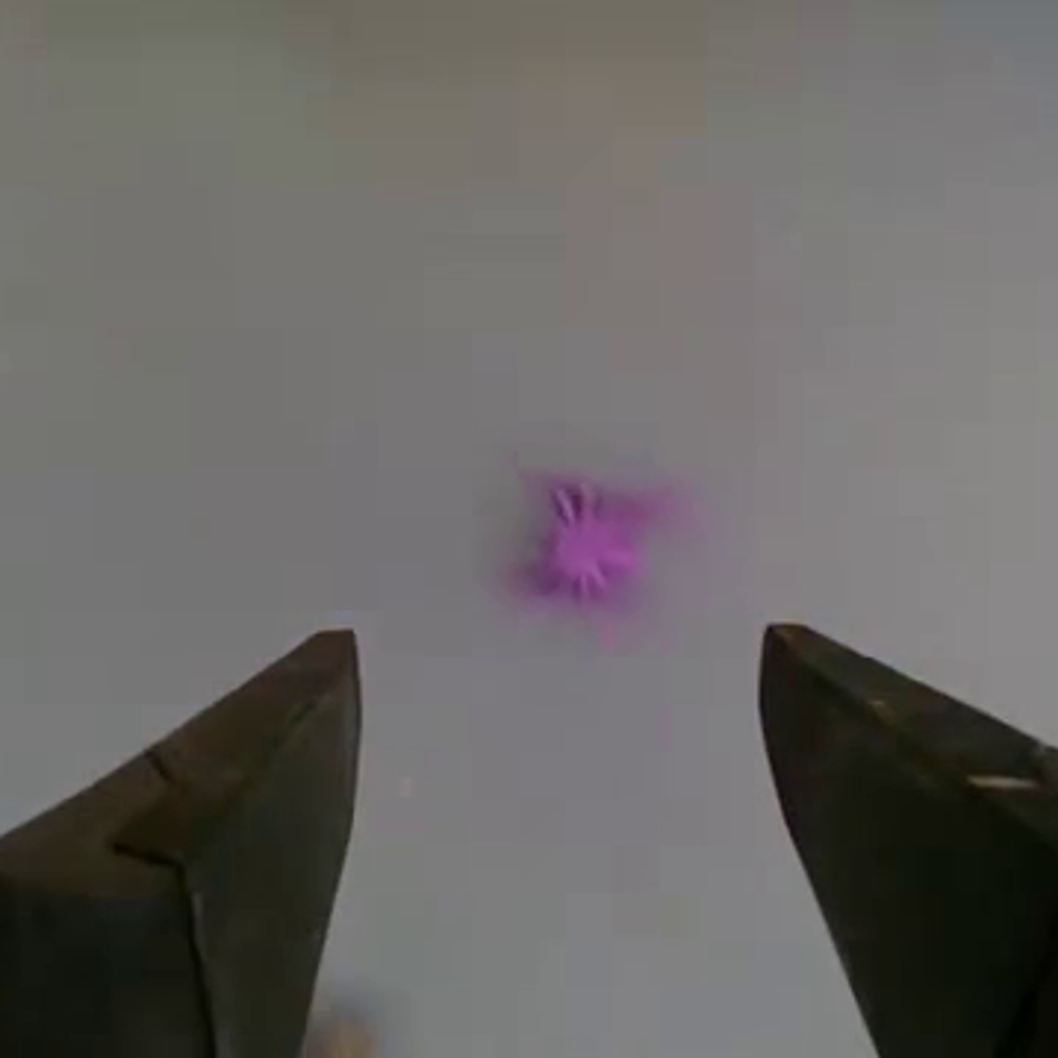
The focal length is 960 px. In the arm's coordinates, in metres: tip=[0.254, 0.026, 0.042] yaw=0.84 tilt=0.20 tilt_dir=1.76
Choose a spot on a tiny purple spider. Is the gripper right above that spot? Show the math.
Tiny purple spider: at (584, 567)
Going straight down, the gripper lands at: (493, 584)
Error right in the picture ≈ 0.016 m
Error up in the picture ≈ 0.002 m
Picture right, in the arm's axes = (cos(yaw), sin(yaw)) = (cos(0.84), sin(0.84)) = (0.667, 0.745)
Picture up, in the arm's axes = (-sin(yaw), cos(yaw)) = (-0.745, 0.667)
Move = error right × picture right + error up × picture up = 0.016 × (0.667, 0.745) + 0.002 × (-0.745, 0.667) = (0.009, 0.013) m
Target = tip + move = (0.254, 0.026) + (0.009, 0.013) = (0.263, 0.039) m
Distance to move = √(0.009² + 0.013²) = 0.016 m
Lined up (within 0.02 m)? 0.016 < 0.02, so yes
